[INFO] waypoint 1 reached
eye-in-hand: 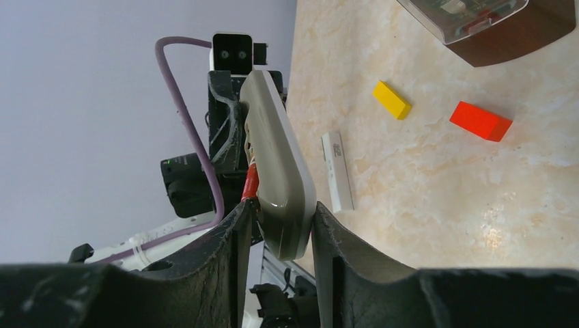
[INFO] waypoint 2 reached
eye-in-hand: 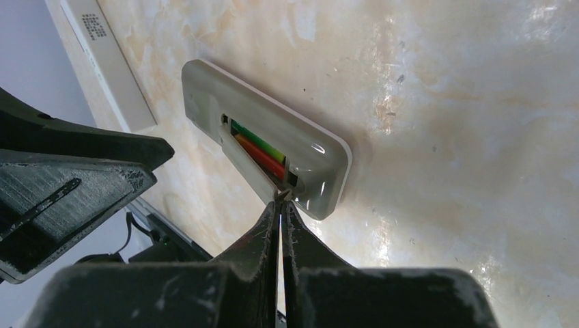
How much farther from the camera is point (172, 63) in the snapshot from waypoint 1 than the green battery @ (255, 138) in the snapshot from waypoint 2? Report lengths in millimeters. 539 mm.
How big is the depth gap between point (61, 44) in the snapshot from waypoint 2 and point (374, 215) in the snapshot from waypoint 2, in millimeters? 366 mm.
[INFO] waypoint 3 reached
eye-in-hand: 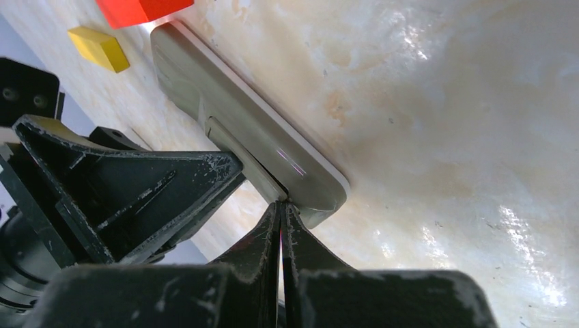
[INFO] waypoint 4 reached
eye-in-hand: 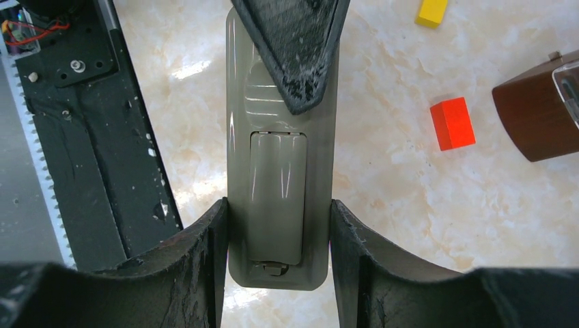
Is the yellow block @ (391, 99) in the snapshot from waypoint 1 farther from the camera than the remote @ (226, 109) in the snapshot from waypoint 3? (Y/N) Y.
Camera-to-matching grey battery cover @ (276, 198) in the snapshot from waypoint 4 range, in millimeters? 125 mm.
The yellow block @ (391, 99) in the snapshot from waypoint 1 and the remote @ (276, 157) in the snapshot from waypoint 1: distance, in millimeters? 358 mm.
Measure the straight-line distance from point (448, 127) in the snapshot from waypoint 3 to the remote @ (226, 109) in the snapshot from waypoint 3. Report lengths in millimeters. 98 mm.
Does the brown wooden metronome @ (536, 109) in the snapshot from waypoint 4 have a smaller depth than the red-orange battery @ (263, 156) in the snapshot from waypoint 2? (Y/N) N.
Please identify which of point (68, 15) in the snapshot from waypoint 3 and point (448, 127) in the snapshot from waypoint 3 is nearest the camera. Point (448, 127) in the snapshot from waypoint 3.
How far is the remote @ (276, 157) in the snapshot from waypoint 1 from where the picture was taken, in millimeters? 133 mm.
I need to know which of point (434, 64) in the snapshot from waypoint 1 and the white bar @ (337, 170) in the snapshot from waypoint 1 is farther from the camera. The white bar @ (337, 170) in the snapshot from waypoint 1.
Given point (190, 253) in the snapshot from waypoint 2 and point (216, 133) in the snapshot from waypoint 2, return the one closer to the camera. Point (216, 133) in the snapshot from waypoint 2.
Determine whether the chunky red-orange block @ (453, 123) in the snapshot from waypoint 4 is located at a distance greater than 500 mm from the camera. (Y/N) N.
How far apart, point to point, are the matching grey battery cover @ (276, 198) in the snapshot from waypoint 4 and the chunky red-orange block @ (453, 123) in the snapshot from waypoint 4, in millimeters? 253 mm.
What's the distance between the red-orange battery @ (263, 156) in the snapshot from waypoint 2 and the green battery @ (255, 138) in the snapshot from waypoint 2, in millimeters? 12 mm.
